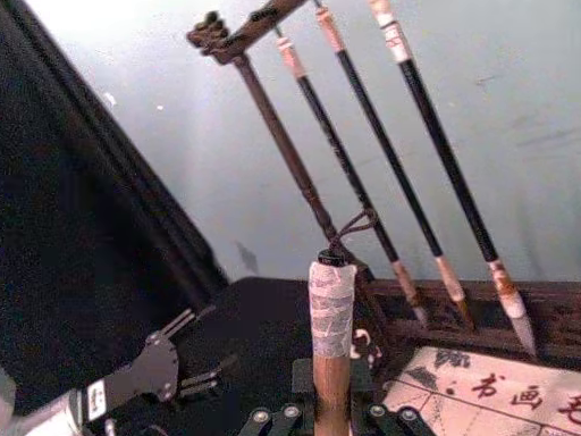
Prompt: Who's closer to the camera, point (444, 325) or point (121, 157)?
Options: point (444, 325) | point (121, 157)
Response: point (444, 325)

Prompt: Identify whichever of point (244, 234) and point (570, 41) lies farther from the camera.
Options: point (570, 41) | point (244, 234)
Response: point (244, 234)

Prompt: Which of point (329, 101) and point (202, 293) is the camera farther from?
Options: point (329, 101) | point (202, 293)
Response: point (202, 293)

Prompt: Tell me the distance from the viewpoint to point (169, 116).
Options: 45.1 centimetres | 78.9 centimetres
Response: 78.9 centimetres

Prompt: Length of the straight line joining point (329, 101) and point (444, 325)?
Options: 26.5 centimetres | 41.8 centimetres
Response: 26.5 centimetres

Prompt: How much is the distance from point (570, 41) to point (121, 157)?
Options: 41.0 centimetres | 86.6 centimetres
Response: 86.6 centimetres

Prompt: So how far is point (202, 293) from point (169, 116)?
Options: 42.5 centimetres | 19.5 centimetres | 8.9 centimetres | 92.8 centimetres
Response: 42.5 centimetres

